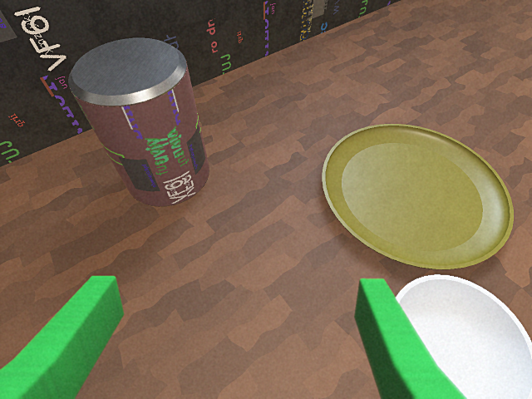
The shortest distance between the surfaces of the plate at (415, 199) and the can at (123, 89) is 10 centimeters.
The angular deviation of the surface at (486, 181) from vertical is 66 deg.
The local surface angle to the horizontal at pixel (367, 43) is 0 deg.
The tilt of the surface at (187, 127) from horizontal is 90 deg.
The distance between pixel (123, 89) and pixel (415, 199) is 24 centimeters.
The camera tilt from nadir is 36 deg.
